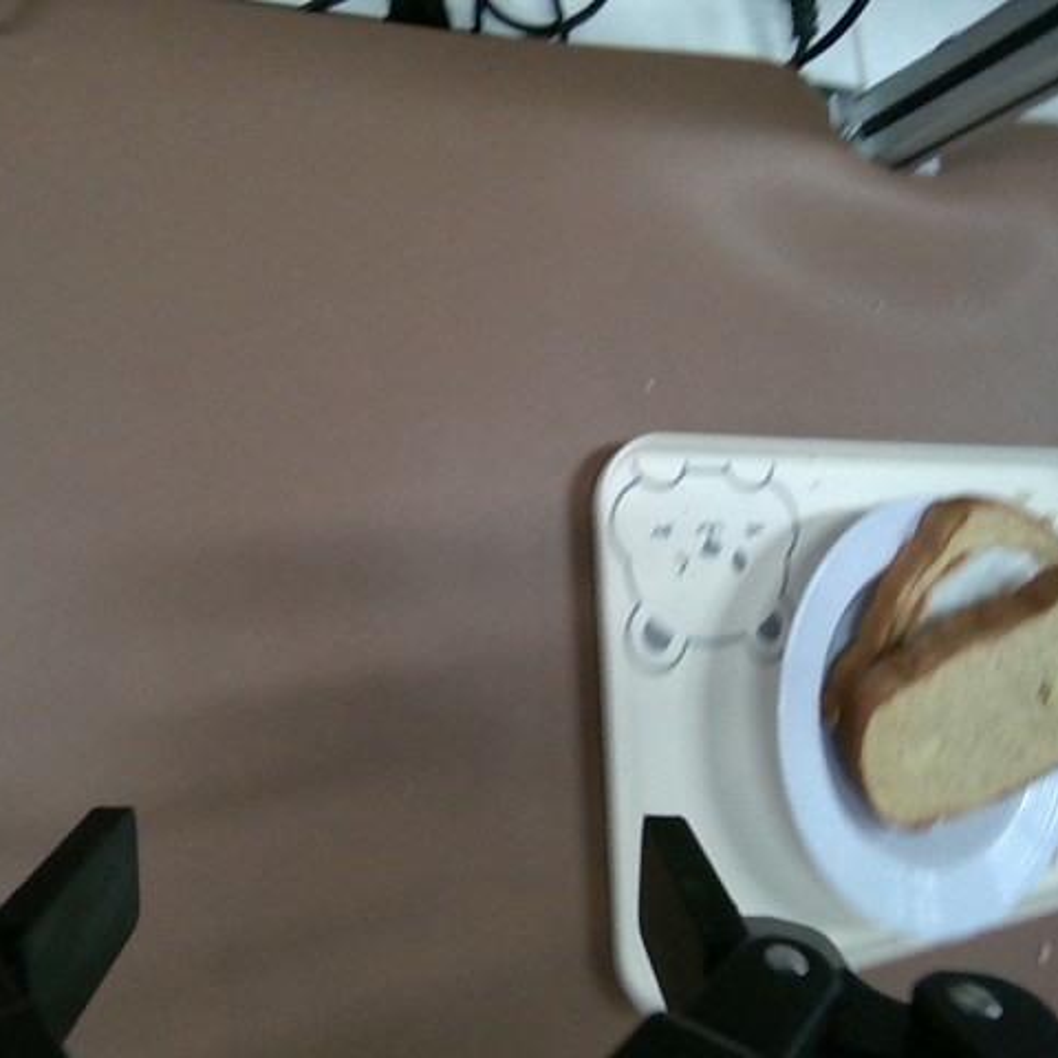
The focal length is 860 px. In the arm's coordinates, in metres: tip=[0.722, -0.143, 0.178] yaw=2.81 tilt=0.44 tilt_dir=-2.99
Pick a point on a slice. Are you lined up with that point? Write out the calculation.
Slice: at (1019, 684)
Where the gripper would land: (239, 751)
Error right in the image ~ 0.366 m
Error up in the image ~ 0.014 m
Image right, in the arm's axes = (cos(yaw), sin(yaw)) = (cos(2.81), sin(2.81)) = (-0.946, 0.326)
Image up, in the arm's axes = (-sin(yaw), cos(yaw)) = (-0.326, -0.946)
Move = error right * image right + error up * image up = 0.366 * (-0.946, 0.326) + 0.014 * (-0.326, -0.946) = (-0.351, 0.106) m
Goal = tip + move = (0.722, -0.143) + (-0.351, 0.106) = (0.371, -0.037) m
Distance to move = sqrt((-0.351)**2 + 0.106**2) = 0.367 m
Lined up (within 0.02 m)? 0.367 >= 0.02, so no
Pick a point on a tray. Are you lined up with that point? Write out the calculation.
Tray: at (691, 655)
Where the gripper would land: (239, 751)
Error right in the image ~ 0.218 m
Error up in the image ~ 0.032 m
Image right, in the arm's axes = (cos(yaw), sin(yaw)) = (cos(2.81), sin(2.81)) = (-0.946, 0.326)
Image up, in the arm's axes = (-sin(yaw), cos(yaw)) = (-0.326, -0.946)
Move = error right * image right + error up * image up = 0.218 * (-0.946, 0.326) + 0.032 * (-0.326, -0.946) = (-0.217, 0.041) m
Goal = tip + move = (0.722, -0.143) + (-0.217, 0.041) = (0.505, -0.102) m
Distance to move = sqrt((-0.217)**2 + 0.041**2) = 0.221 m
Lined up (within 0.02 m)? 0.221 >= 0.02, so no
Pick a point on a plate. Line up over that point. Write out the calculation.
Plate: at (940, 882)
Where the gripper would land: (239, 751)
Error right in the image ~ 0.380 m
Error up in the image ~ -0.097 m
Image right, in the arm's axes = (cos(yaw), sin(yaw)) = (cos(2.81), sin(2.81)) = (-0.946, 0.326)
Image up, in the arm's axes = (-sin(yaw), cos(yaw)) = (-0.326, -0.946)
Move = error right * image right + error up * image up = 0.380 * (-0.946, 0.326) + (-0.097) * (-0.326, -0.946) = (-0.328, 0.216) m
Goal = tip + move = (0.722, -0.143) + (-0.328, 0.216) = (0.394, 0.073) m
Distance to move = sqrt((-0.328)**2 + 0.216**2) = 0.393 m
Lined up before the move (within 0.02 m)? 0.393 >= 0.02, so no
